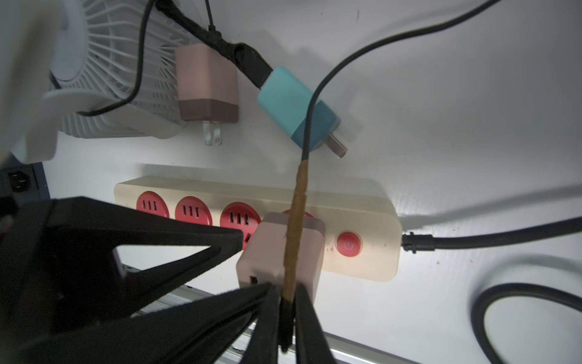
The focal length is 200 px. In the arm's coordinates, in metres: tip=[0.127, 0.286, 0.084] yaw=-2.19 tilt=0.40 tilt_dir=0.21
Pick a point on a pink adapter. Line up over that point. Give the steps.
Pink adapter: pixel (267, 252)
Where the gripper would land: (287, 295)
Offset right in the image ≈ -0.014 m
Offset up in the image ≈ 0.015 m
Image right, in the arm's axes = (cos(yaw), sin(yaw)) = (cos(-2.19), sin(-2.19)) = (-0.580, -0.814)
Image up, in the arm's axes = (-sin(yaw), cos(yaw)) = (0.814, -0.580)
Move = offset right * image right + offset up * image up = -0.014 * (-0.580, -0.814) + 0.015 * (0.814, -0.580) = (0.020, 0.003) m
New position = tip + move = (0.127, 0.286) + (0.020, 0.003) = (0.147, 0.289) m
Distance to move = sqrt(0.020^2 + 0.003^2) = 0.02022 m
Lined up before moving (within 0.02 m)? 0.02022 >= 0.02, so no
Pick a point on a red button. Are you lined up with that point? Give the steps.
Red button: pixel (348, 244)
Where the gripper would land: (287, 295)
Offset right in the image ≈ 0.026 m
Offset up in the image ≈ 0.003 m
Image right, in the arm's axes = (cos(yaw), sin(yaw)) = (cos(-2.19), sin(-2.19)) = (-0.580, -0.814)
Image up, in the arm's axes = (-sin(yaw), cos(yaw)) = (0.814, -0.580)
Move = offset right * image right + offset up * image up = 0.026 * (-0.580, -0.814) + 0.003 * (0.814, -0.580) = (-0.013, -0.023) m
New position = tip + move = (0.127, 0.286) + (-0.013, -0.023) = (0.114, 0.263) m
Distance to move = sqrt((-0.013)^2 + (-0.023)^2) = 0.026 m
Lined up (within 0.02 m)? 0.026 >= 0.02, so no
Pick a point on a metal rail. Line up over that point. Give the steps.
Metal rail: pixel (362, 351)
Where the gripper would land: (287, 295)
Offset right in the image ≈ 0.045 m
Offset up in the image ≈ -0.109 m
Image right, in the arm's axes = (cos(yaw), sin(yaw)) = (cos(-2.19), sin(-2.19)) = (-0.580, -0.814)
Image up, in the arm's axes = (-sin(yaw), cos(yaw)) = (0.814, -0.580)
Move = offset right * image right + offset up * image up = 0.045 * (-0.580, -0.814) + (-0.109) * (0.814, -0.580) = (-0.115, 0.027) m
New position = tip + move = (0.127, 0.286) + (-0.115, 0.027) = (0.012, 0.313) m
Distance to move = sqrt((-0.115)^2 + 0.027^2) = 0.118 m
Lined up before moving (within 0.02 m)? 0.118 >= 0.02, so no
